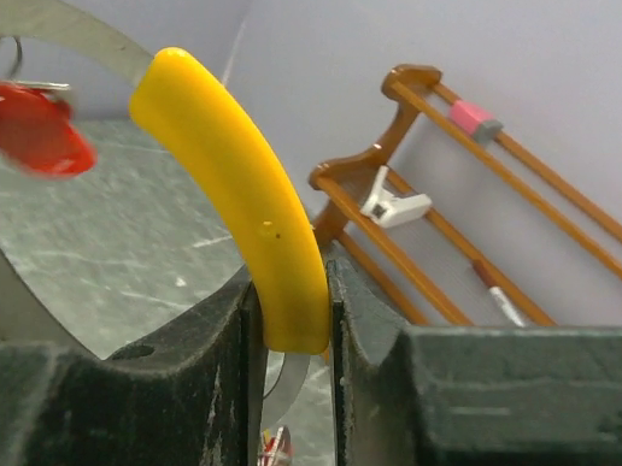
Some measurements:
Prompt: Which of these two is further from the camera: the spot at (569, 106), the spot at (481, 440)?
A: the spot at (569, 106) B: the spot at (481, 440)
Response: A

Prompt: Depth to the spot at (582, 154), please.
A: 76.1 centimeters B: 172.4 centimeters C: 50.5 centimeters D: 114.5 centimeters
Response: C

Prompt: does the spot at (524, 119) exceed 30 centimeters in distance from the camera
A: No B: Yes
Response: B

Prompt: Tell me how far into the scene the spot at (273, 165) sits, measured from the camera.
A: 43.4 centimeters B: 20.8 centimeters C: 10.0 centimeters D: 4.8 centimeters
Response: C

